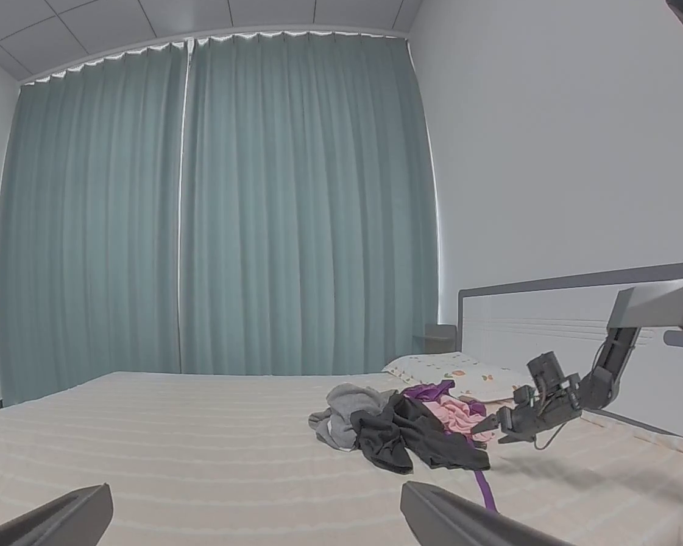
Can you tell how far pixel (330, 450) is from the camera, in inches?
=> About 25.9 in.
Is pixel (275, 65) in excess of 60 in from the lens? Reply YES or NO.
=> YES.
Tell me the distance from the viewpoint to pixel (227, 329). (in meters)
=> About 1.874 m.
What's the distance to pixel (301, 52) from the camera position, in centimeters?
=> About 222.6 cm.
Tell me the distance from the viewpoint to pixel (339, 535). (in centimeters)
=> About 35.7 cm.
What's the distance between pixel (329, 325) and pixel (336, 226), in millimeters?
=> About 637 mm.
